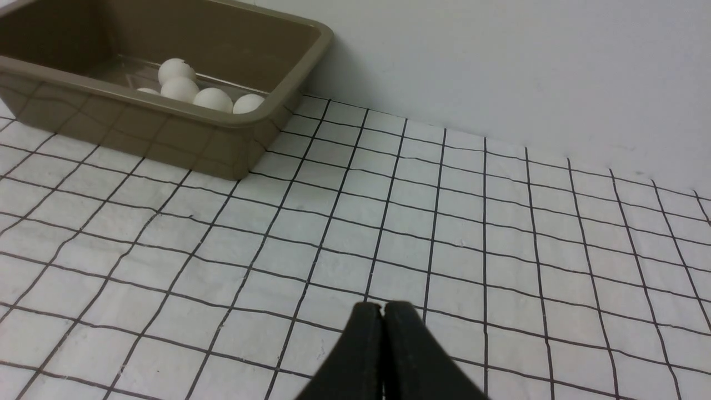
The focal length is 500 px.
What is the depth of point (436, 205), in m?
0.496
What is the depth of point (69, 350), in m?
0.333
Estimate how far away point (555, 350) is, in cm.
38.8
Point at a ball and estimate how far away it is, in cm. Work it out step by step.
Position in the image: (174, 68)
Edge pixels: (158, 72), (192, 68)
Size in the image = sqrt((192 - 158)**2 + (72 - 68)**2) = 34 px
Physical size ~ 3.6 cm
Depth = focal length * physical size / size in the image = 500 * 3.6 / 34 = 52.9 cm
